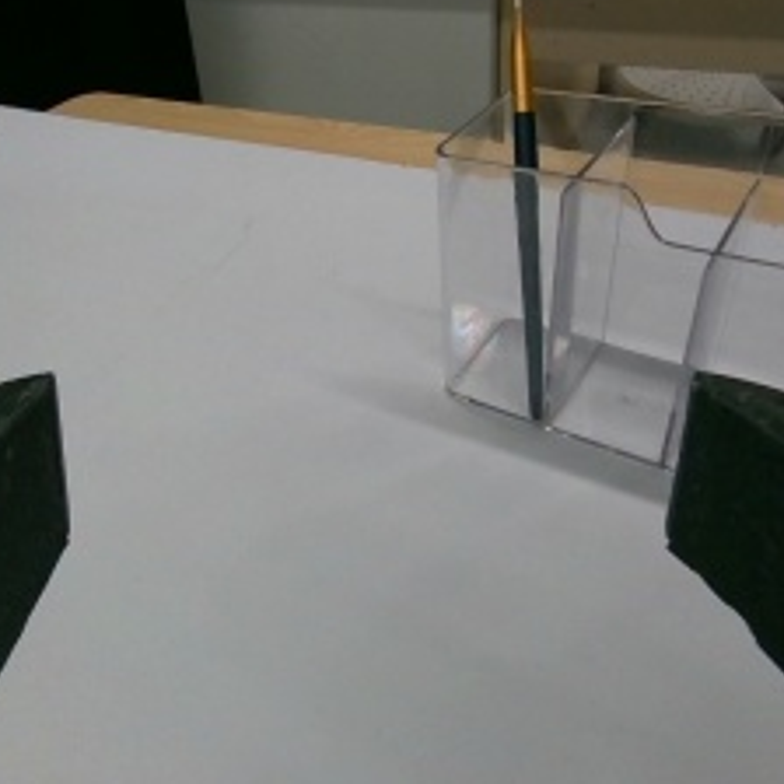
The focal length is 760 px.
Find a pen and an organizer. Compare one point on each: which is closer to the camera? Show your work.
Pen: at (526, 124), depth ≈ 25.8 cm
Organizer: at (663, 274), depth ≈ 21.2 cm
Depths: 21.2 < 25.8
Closer: organizer
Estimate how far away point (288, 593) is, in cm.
23.6
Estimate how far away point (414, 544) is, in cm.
24.4
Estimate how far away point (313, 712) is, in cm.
20.5
